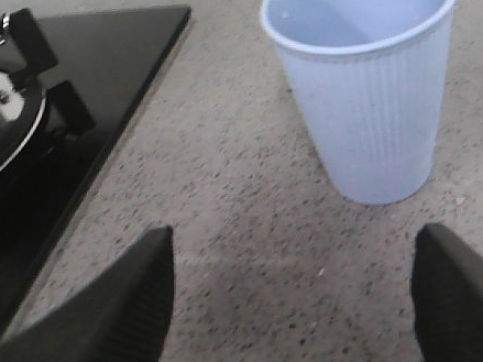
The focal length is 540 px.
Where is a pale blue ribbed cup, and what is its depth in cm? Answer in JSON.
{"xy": [358, 22], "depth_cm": 27.0}
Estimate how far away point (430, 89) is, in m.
0.223
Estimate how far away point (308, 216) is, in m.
0.283
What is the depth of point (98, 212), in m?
0.318
